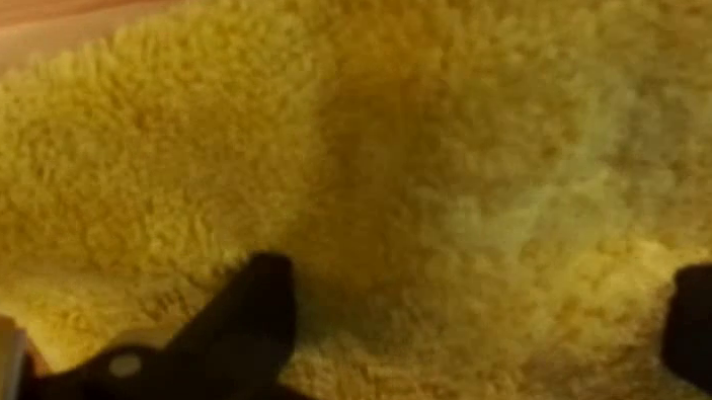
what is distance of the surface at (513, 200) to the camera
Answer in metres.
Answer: 0.130 metres
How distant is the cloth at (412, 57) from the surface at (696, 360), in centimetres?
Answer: 7.6 centimetres
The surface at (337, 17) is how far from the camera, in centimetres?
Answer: 12.3 centimetres
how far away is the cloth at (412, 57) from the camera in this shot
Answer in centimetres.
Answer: 12.2 centimetres
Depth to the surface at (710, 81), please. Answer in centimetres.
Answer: 11.9 centimetres
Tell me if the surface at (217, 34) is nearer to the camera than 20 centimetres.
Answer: yes
